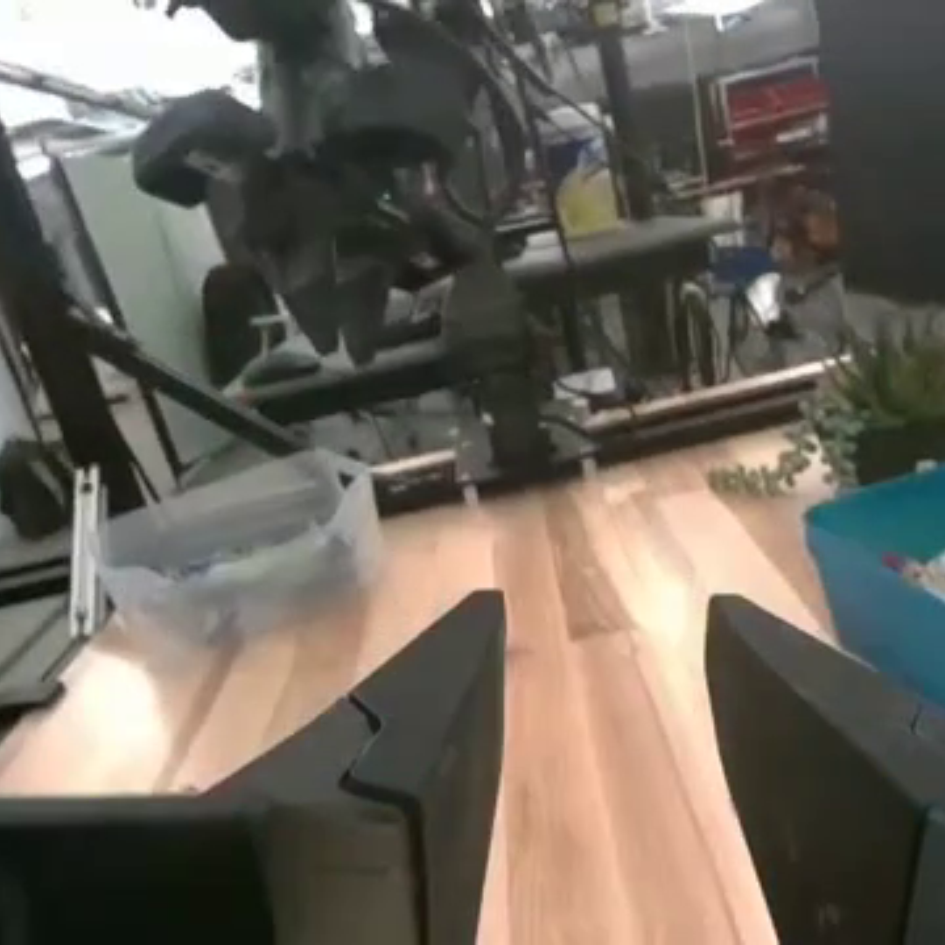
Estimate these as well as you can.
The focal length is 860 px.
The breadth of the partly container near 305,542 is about 18.7 centimetres.
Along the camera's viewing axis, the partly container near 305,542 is 60.8 centimetres out.
